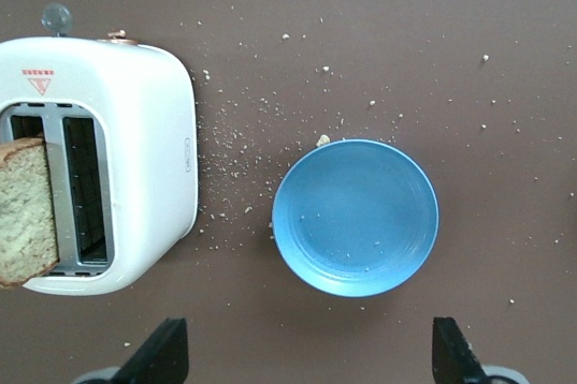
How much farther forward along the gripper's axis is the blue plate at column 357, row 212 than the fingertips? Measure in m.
0.348 m
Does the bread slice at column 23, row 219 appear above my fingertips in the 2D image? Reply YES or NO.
YES
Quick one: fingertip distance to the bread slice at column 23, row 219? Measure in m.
0.285 m
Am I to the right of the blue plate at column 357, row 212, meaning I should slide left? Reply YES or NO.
NO
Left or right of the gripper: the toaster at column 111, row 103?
left
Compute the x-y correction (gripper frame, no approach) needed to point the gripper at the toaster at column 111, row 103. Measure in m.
left 0.169 m and up 0.100 m
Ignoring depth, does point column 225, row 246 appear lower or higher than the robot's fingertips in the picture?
higher
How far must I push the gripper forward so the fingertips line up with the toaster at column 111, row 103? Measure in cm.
17.3 cm
